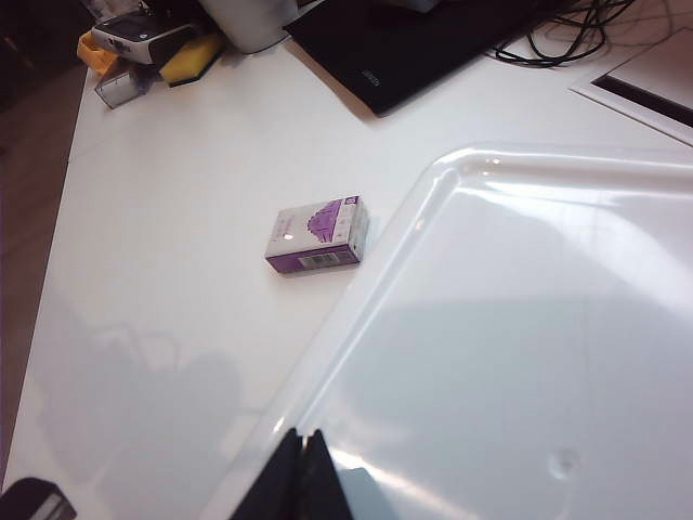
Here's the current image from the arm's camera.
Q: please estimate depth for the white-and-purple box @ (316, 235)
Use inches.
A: 15.0 in
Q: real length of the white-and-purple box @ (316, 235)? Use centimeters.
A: 8.1 cm
